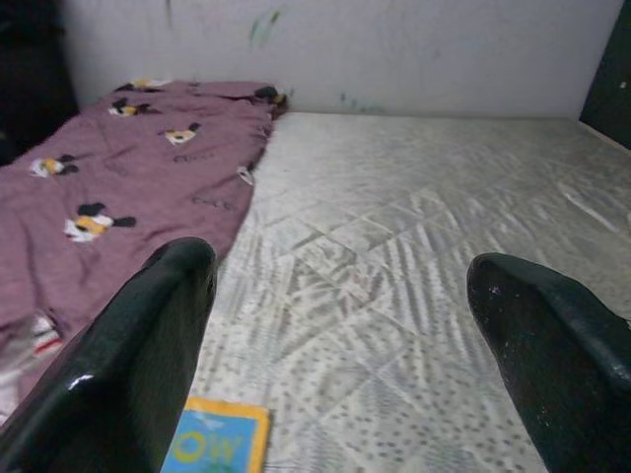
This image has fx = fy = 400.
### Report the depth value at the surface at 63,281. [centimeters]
~62.2 centimeters.

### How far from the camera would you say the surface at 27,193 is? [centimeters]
~86.2 centimeters.

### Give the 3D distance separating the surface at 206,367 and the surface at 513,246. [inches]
~23.2 inches.

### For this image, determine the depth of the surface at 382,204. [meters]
~0.882 meters.

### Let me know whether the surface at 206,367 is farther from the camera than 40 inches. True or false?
False.

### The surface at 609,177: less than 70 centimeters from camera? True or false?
False.

